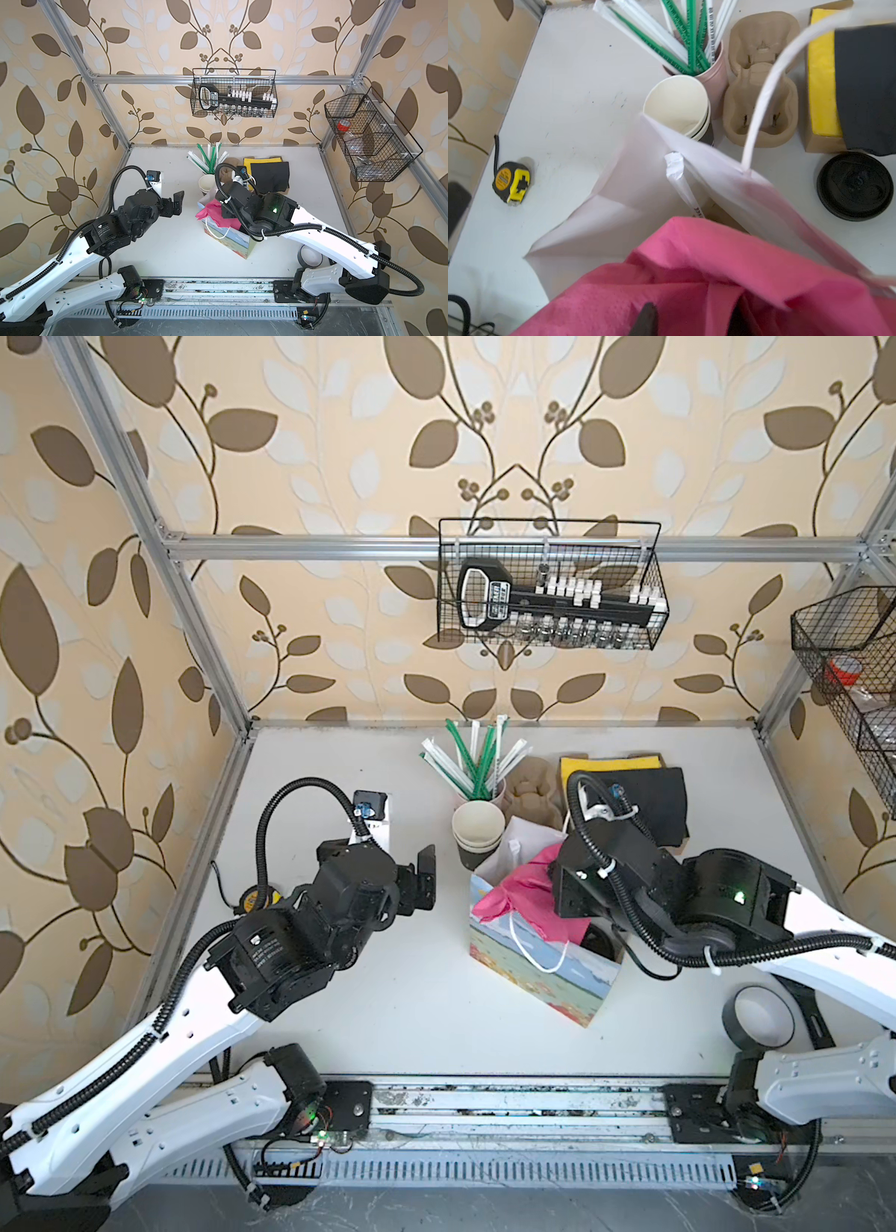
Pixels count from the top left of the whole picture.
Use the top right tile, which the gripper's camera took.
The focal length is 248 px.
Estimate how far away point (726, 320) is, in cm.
7.5
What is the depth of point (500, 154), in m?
0.561
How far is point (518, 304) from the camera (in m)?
0.440
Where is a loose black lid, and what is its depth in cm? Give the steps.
Position in the image: (854, 186)
Opposite edges: (830, 211), (879, 162)
Size in the image = sqrt((879 - 830)**2 + (211 - 162)**2) = 69 px
Real size ~ 8.8 cm
Distance = focal length * real size / size in the image = 248 * 8.8 / 69 = 31.6 cm
